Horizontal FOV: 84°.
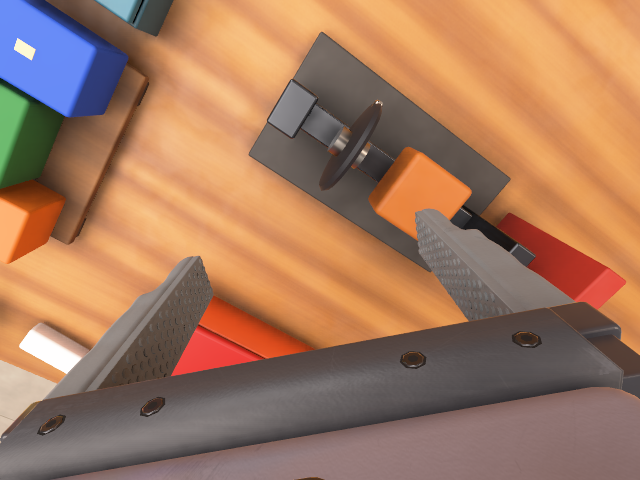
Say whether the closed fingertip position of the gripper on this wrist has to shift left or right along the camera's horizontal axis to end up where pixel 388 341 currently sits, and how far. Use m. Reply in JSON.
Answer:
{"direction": "right", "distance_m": 0.019}

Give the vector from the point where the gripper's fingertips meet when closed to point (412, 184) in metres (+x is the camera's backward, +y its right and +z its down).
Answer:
(-0.053, 0.067, -0.045)

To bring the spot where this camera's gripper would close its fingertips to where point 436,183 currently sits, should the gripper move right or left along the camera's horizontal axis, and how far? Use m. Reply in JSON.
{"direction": "right", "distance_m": 0.083}

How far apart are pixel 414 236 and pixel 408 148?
6.3 centimetres

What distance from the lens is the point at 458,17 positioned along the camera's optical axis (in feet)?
0.98

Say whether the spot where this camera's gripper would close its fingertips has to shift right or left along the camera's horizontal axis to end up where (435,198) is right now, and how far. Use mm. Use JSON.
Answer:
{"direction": "right", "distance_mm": 83}

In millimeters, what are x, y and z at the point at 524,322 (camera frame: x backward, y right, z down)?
(-69, 40, 16)

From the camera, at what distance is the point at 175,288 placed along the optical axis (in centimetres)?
15.1

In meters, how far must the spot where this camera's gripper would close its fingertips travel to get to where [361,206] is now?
0.17

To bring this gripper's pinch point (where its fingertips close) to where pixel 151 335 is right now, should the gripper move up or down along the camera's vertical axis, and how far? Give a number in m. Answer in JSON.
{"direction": "down", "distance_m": 0.026}

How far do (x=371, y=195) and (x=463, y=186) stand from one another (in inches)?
2.54

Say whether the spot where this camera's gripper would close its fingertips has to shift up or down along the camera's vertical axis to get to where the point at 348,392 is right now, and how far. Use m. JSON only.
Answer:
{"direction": "down", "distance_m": 0.019}

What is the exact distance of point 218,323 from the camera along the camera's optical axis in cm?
35.1

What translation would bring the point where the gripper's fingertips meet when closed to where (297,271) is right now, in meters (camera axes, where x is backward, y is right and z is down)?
(-0.194, -0.019, 0.026)

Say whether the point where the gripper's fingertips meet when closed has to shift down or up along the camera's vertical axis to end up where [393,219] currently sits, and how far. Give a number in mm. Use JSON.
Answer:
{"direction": "up", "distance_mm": 22}

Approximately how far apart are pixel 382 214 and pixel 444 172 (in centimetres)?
4.9

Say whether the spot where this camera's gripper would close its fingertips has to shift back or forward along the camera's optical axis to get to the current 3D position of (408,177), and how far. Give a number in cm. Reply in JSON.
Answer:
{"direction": "forward", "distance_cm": 5.2}

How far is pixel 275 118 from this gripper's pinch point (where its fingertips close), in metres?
0.09

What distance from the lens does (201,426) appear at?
6.2 centimetres

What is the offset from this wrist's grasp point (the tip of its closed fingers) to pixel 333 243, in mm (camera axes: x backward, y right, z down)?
(-184, 19, -4)
